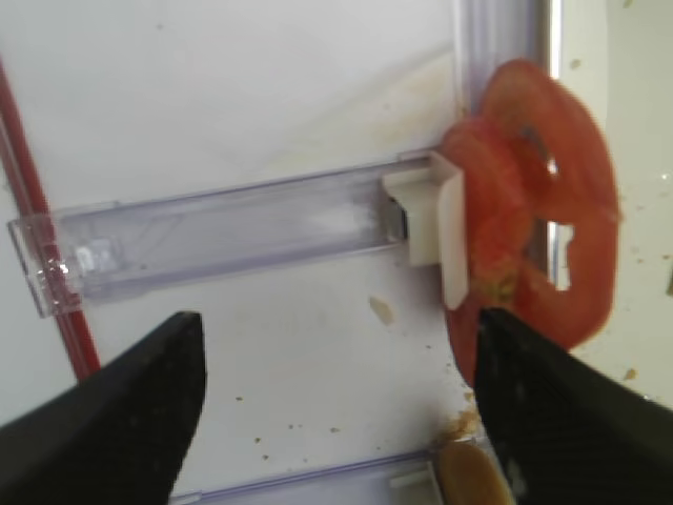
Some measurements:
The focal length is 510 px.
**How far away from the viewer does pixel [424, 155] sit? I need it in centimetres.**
19.5

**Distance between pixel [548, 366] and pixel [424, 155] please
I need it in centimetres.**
11.8

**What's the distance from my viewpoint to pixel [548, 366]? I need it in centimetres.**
8.9

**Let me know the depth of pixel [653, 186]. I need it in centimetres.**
20.3

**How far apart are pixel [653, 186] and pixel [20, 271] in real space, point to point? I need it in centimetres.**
24.6

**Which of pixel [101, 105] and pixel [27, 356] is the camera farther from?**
pixel [27, 356]

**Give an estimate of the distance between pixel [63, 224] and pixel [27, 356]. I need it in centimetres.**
5.9

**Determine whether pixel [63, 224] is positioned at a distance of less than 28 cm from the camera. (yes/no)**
Yes

